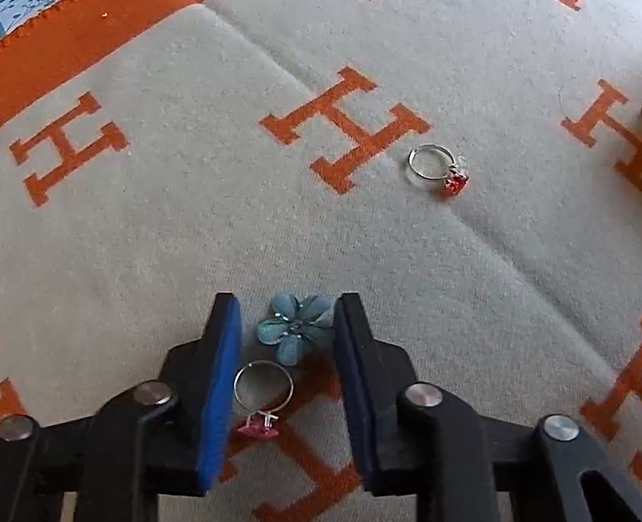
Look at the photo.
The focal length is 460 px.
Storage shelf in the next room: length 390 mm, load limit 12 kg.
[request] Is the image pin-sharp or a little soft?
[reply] A little soft
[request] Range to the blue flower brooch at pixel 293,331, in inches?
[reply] ~5.1 inches
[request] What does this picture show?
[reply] A black gripper with blue on one jaw's inner face is over a gray cloth with orange H shapes, where two rings with reddish stones and a blue flower-shaped piece lie.
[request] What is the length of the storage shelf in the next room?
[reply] The storage shelf is 390 mm long.
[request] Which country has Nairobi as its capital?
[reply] Kenya
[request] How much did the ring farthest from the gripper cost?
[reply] The photo doesn't show what that ring cost, so I can't tell.
